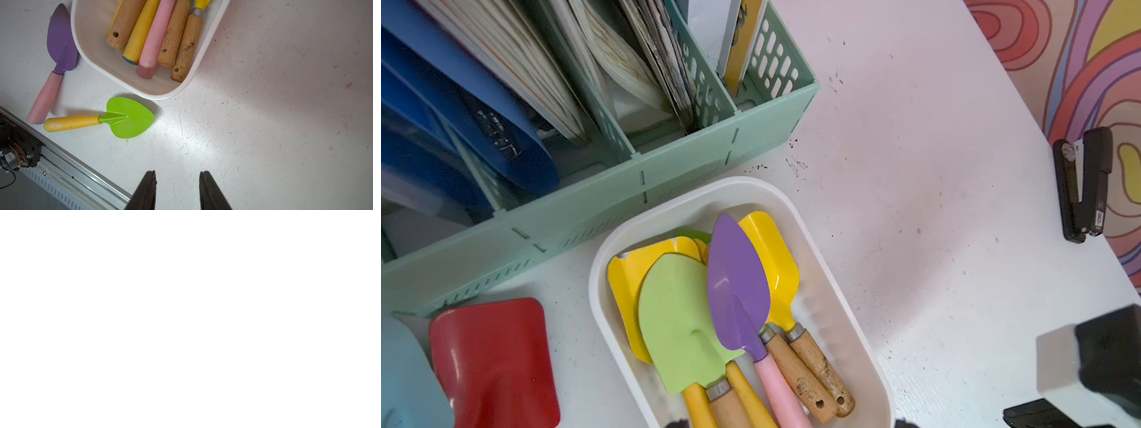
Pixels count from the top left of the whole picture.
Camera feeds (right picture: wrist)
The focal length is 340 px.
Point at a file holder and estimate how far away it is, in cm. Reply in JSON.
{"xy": [669, 173], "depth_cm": 26.9}
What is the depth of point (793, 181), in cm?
36.4
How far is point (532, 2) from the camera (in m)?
0.184
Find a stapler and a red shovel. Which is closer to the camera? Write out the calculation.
Stapler: pixel (1085, 183), depth ≈ 49.1 cm
Red shovel: pixel (493, 371), depth ≈ 23.6 cm
Depths: 23.6 < 49.1
Closer to the camera: red shovel
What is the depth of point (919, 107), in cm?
45.5
